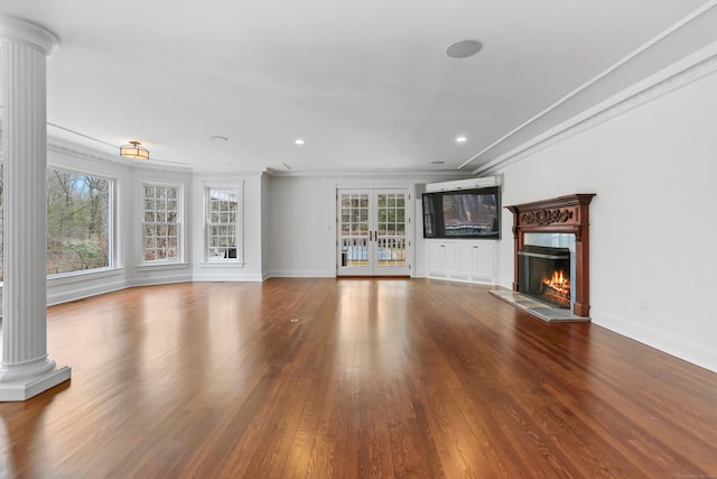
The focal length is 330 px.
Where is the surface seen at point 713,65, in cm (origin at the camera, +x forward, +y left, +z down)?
(274, -295, -144)

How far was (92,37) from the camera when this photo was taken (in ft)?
8.48

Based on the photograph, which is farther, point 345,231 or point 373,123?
point 345,231

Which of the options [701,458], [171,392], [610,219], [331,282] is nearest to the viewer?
[701,458]

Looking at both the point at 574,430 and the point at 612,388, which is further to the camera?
the point at 612,388

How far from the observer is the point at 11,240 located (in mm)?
2328

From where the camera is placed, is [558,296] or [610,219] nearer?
[610,219]

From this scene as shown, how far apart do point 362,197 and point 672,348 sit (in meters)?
6.42

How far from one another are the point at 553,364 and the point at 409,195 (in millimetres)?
5939

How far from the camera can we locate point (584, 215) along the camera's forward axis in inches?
165

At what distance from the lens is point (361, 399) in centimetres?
224

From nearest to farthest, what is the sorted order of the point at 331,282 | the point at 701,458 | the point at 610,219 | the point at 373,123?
the point at 701,458, the point at 610,219, the point at 373,123, the point at 331,282

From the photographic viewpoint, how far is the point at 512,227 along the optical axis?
6.22 m

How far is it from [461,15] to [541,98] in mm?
1992

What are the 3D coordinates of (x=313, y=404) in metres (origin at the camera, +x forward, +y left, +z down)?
(2.19, 0.30, 1.09)

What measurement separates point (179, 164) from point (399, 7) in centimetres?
657

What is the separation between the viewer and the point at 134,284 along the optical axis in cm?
703

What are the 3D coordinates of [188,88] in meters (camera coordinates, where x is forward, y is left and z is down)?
(3.47, 1.78, -1.59)

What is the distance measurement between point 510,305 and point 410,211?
12.4 feet

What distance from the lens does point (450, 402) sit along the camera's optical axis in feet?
7.24

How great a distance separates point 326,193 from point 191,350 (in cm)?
568

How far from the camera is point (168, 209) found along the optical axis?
757cm

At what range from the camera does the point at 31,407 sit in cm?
216
